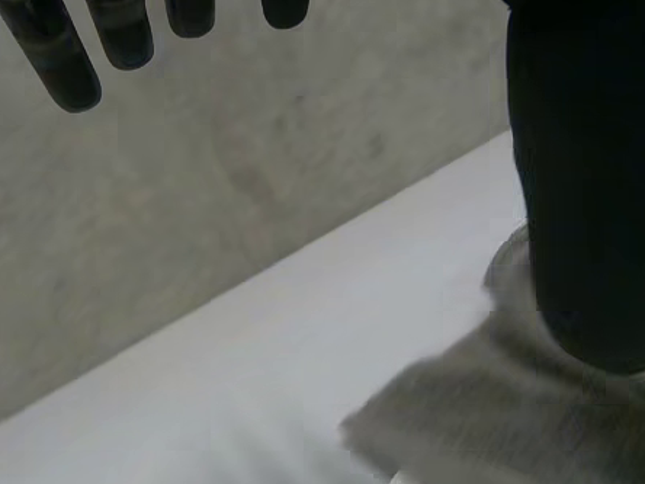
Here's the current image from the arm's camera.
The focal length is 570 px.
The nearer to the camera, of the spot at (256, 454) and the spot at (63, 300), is the spot at (256, 454).
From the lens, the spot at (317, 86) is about 71.3 centimeters away.
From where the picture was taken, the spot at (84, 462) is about 41.4 centimeters away.
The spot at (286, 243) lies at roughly 71.0 centimeters from the camera.
